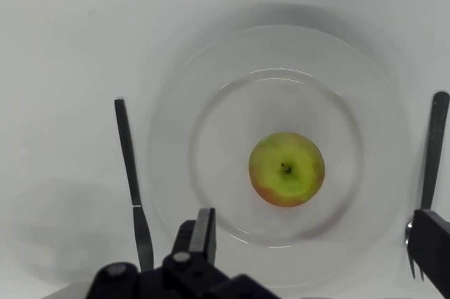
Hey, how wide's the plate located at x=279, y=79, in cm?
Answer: About 26.1cm
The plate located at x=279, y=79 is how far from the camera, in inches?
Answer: About 13.9in
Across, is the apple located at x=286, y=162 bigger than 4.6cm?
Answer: Yes
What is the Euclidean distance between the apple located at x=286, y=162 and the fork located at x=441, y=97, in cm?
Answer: About 18.4cm
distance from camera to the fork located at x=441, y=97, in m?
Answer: About 0.355m
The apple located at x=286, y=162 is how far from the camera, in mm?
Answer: About 298mm
